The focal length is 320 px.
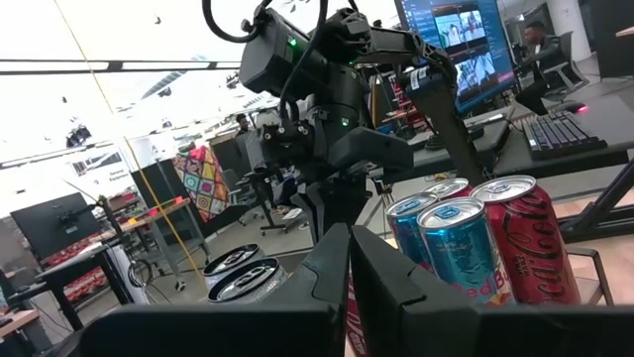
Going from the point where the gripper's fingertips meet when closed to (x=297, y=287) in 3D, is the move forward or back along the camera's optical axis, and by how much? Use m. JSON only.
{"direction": "back", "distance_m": 0.046}

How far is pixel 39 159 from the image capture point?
3.762m

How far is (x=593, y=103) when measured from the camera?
1149 mm

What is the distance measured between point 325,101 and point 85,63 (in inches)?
125.95

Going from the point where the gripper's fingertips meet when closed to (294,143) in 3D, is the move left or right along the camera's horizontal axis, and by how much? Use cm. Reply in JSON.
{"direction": "left", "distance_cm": 3.3}

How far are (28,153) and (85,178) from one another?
61.3 cm

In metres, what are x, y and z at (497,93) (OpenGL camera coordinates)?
(0.669, 0.330, -1.197)

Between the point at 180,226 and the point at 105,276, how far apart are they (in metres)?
1.350

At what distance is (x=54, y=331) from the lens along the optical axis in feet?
7.985

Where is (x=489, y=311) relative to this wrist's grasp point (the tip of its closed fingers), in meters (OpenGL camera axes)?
(0.008, 0.005, 0.075)

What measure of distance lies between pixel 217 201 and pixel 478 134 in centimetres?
482.5

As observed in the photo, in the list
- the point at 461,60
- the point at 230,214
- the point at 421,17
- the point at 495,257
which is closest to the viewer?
the point at 495,257

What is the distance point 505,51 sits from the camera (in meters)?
1.271

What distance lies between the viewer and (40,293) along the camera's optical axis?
2.473 metres

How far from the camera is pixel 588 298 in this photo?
0.937ft

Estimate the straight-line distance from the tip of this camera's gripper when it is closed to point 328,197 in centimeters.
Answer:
18.1

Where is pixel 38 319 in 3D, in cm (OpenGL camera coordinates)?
(-186.2, -91.3, -210.1)

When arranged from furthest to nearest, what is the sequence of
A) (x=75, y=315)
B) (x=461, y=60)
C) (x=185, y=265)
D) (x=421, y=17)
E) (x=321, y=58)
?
(x=185, y=265) > (x=75, y=315) > (x=461, y=60) > (x=421, y=17) > (x=321, y=58)

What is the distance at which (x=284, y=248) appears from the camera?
3717mm

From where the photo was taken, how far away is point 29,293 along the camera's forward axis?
2.431 m

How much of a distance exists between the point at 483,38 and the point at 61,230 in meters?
3.206

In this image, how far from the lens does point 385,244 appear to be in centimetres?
8.7

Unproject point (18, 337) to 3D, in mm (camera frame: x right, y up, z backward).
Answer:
(-1932, -1000, -2044)

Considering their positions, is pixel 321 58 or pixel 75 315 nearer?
pixel 321 58

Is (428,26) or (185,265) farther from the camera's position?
(185,265)

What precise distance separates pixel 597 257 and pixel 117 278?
3.500m

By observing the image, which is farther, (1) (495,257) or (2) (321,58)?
(2) (321,58)
